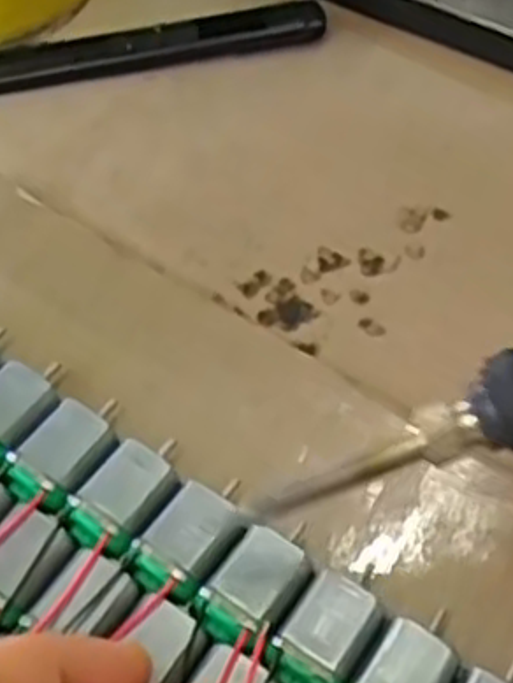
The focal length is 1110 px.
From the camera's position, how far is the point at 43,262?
12.87 inches

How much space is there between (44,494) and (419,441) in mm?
94

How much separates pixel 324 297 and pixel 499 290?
5.1 centimetres

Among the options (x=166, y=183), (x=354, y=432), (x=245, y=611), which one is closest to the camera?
(x=245, y=611)

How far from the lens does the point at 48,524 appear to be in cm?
27.1

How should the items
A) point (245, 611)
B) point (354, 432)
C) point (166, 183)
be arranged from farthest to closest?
point (166, 183) > point (354, 432) > point (245, 611)

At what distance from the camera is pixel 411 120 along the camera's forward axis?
0.35 m

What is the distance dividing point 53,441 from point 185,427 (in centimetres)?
3.7

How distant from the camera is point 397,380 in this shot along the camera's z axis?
1.007 ft

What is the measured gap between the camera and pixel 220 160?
35.0 centimetres

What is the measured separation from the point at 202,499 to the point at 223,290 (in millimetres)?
72

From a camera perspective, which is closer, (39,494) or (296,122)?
(39,494)

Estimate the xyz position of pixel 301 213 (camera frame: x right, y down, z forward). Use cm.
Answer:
(1.4, -3.9, 33.7)

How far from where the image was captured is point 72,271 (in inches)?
12.81

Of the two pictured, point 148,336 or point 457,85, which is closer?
point 148,336

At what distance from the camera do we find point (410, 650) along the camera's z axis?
25.6 cm

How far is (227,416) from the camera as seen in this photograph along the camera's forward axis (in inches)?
11.93

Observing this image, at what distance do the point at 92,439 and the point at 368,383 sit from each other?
0.251 feet

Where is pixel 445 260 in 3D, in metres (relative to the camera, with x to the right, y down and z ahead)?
(0.056, -0.024, 0.327)

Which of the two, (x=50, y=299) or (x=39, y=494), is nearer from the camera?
(x=39, y=494)

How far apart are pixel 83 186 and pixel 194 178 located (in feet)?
0.11

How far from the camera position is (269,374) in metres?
0.31

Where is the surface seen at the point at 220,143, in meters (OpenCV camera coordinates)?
(-0.012, -0.064, 0.353)
